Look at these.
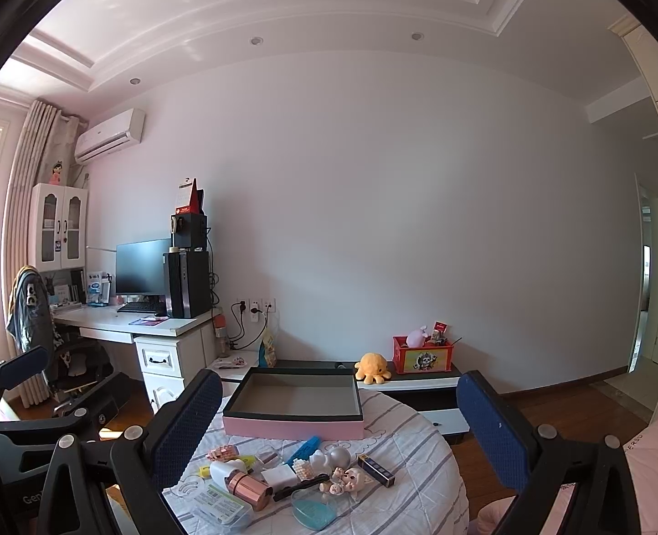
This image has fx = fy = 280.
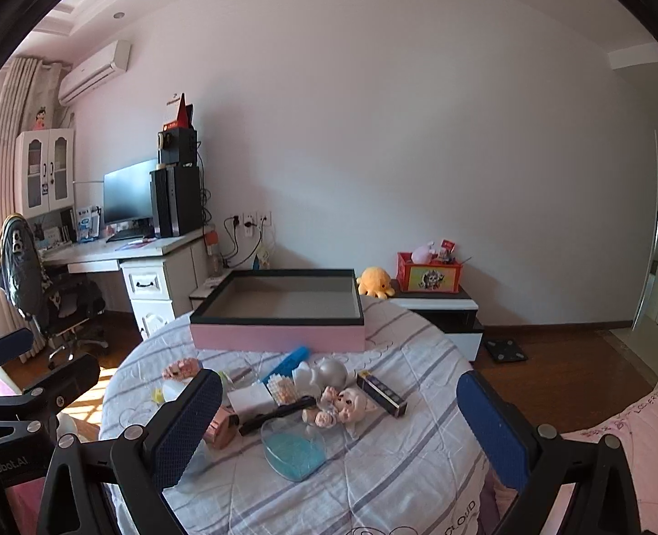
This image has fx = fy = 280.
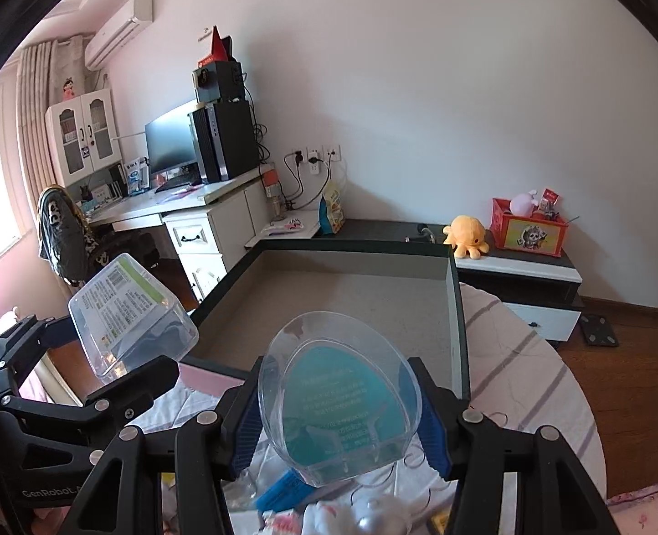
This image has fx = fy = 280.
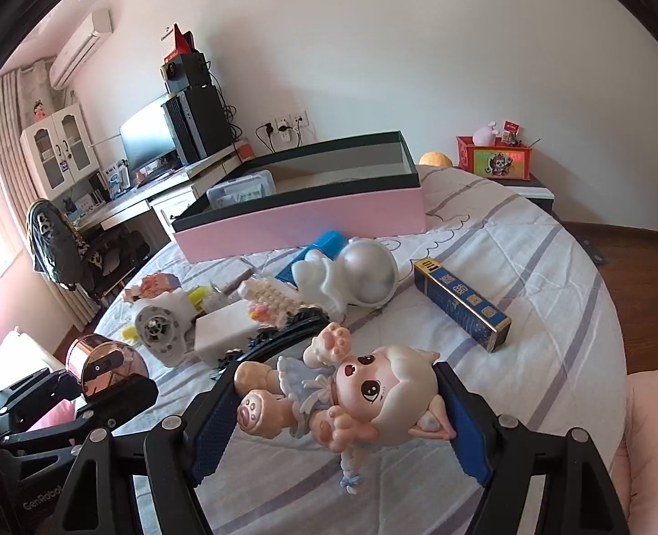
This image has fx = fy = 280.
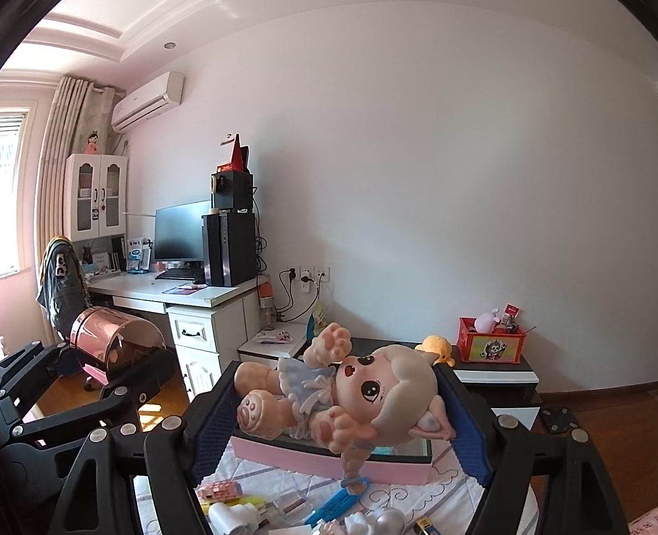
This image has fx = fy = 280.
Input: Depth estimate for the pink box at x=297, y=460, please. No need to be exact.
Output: 308 mm.
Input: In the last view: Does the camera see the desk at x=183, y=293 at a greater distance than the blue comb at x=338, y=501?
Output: Yep.
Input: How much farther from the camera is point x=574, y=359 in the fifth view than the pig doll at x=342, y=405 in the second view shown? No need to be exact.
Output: 918 mm.
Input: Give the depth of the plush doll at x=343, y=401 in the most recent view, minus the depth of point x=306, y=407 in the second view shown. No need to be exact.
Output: -175 mm.
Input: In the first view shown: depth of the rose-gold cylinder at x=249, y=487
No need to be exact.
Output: 290 mm.
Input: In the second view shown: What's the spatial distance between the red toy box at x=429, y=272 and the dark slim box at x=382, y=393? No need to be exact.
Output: 1191 mm.
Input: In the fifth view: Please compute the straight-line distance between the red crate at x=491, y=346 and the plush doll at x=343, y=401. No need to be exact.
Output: 1350 mm.
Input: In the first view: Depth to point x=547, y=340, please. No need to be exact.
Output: 1604 mm.
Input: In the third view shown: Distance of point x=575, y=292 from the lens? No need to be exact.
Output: 819 mm.
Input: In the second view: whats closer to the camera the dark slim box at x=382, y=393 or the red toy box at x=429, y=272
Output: The dark slim box.
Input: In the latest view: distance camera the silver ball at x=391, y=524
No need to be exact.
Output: 195 mm.
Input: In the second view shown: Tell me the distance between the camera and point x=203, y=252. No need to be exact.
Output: 1474 mm.
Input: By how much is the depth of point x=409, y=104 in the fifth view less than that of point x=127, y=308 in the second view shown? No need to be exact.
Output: 570 mm.
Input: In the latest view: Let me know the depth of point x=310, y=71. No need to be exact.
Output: 1417 mm.
